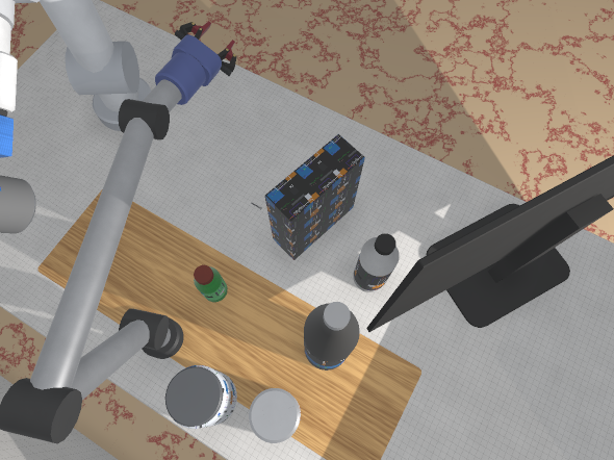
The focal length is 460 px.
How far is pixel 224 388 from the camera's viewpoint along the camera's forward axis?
26.00 inches

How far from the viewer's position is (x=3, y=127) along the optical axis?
0.48 metres

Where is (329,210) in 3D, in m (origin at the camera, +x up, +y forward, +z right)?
(0.033, 0.786, 0.038)

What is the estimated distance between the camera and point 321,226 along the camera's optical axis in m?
0.82

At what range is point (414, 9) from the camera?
1984mm

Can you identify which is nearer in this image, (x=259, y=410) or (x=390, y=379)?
(x=259, y=410)

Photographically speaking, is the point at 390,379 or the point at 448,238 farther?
the point at 448,238

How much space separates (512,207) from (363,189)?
0.28 metres

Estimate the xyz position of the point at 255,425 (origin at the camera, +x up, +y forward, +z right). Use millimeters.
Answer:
(-278, 652, -73)

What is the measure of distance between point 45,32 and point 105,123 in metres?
1.37

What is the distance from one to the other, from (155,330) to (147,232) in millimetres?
260

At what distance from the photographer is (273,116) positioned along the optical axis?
3.188 ft

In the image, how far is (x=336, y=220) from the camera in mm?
870

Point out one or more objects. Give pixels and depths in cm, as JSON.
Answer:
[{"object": "can", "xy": [274, 415], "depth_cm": 65.6}, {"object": "jar", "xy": [200, 397], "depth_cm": 63.9}, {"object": "monitor", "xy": [532, 280], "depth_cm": 83.3}, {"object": "bottle", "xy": [209, 283], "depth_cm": 74.3}]

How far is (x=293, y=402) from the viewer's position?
0.66m

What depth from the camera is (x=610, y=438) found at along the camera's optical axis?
2.457 ft

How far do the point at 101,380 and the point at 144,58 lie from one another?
75.2cm
